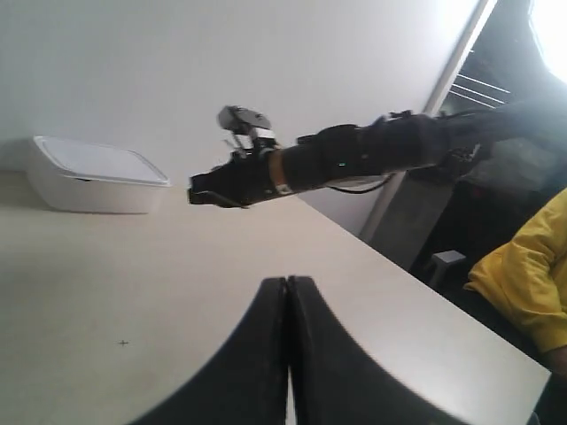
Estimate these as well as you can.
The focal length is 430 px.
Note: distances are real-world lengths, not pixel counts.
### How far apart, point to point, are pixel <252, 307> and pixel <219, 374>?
1.0 in.

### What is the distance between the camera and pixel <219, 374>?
2.8 in.

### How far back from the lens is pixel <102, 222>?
24.8 in.

